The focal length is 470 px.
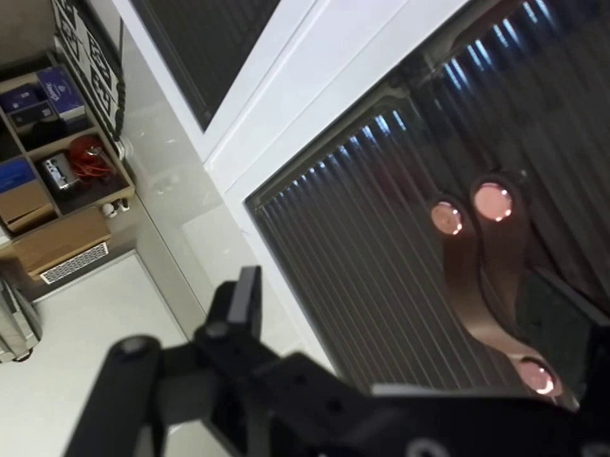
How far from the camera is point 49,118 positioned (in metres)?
2.054

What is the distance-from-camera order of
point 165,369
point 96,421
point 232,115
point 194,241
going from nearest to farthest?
1. point 96,421
2. point 165,369
3. point 232,115
4. point 194,241

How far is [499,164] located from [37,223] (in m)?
2.076

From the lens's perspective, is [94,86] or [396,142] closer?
[396,142]

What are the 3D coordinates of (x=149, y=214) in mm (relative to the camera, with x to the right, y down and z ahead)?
(-746, -69, 2227)

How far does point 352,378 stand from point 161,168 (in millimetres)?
1506

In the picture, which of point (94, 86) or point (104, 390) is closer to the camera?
point (104, 390)

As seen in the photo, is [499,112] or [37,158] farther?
[37,158]

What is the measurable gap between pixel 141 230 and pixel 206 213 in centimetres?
85.7

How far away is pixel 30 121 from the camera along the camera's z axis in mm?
2022

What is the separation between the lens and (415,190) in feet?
0.700

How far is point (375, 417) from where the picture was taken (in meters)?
0.080

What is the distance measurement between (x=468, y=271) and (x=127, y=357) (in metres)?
0.139

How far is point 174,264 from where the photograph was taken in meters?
2.296

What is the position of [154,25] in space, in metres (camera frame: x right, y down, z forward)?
(-0.113, -0.153, 0.349)

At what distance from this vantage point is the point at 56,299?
2.065m

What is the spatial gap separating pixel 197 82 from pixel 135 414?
29.1cm

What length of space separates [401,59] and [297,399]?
0.145 meters

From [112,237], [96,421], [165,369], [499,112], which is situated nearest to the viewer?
[96,421]

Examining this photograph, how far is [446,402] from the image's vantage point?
0.094 metres

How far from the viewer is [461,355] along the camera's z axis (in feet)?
0.781

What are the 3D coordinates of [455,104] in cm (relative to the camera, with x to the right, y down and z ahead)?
(5.9, -4.9, 18.4)

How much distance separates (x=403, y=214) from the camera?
0.744 ft
